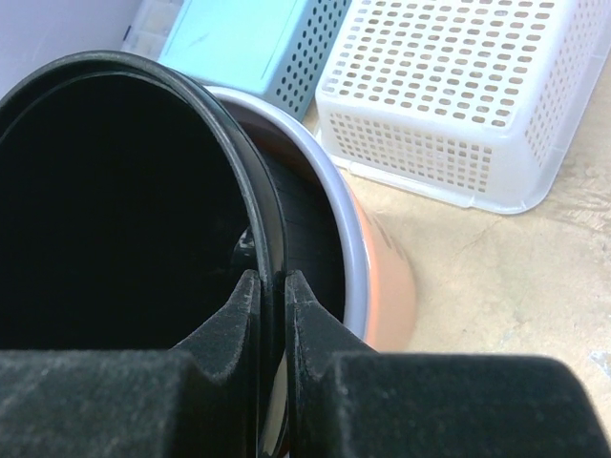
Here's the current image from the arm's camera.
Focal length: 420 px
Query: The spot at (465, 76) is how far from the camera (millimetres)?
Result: 366 mm
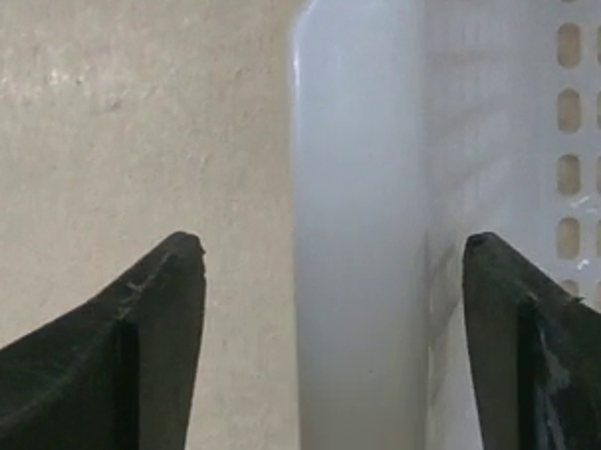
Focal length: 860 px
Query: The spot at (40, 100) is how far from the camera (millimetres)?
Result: 227 mm
